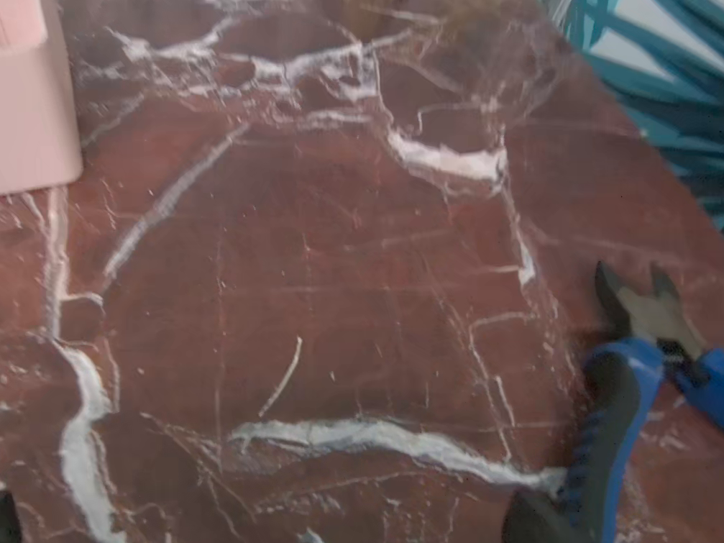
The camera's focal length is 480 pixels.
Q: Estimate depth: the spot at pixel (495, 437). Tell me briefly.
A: Looks like 19.8 cm.
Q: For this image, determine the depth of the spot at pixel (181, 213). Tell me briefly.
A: About 21.8 cm from the camera.
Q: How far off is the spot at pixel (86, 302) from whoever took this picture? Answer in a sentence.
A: The camera is 18.3 cm from the spot at pixel (86, 302).
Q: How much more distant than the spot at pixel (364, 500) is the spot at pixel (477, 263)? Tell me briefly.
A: Roughly 7.0 cm.
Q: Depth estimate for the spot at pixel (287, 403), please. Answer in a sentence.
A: The depth is 18.4 cm.
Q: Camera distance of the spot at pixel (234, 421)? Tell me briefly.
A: Roughly 17.5 cm from the viewpoint.
